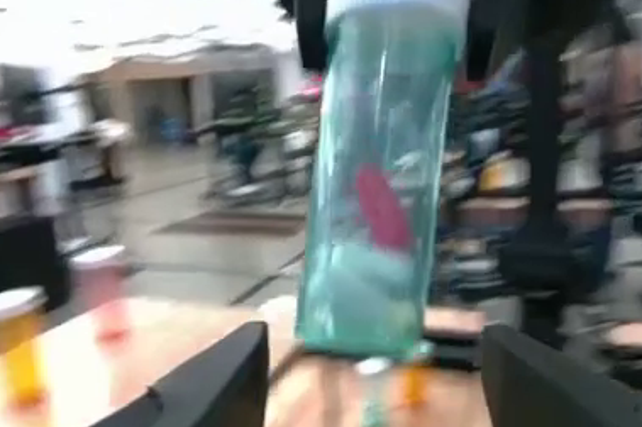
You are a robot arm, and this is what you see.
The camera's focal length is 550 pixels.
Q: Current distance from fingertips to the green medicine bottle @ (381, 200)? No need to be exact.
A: about 3 cm
